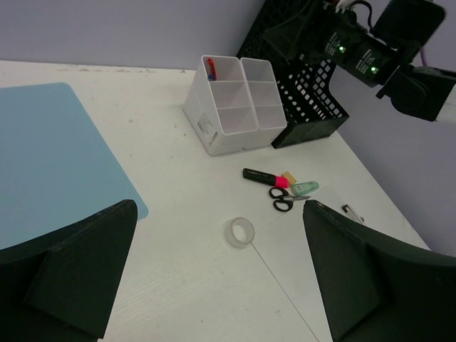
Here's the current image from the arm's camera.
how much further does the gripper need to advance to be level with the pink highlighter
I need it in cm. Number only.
28.5
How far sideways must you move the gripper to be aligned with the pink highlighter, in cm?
6.4 to the right
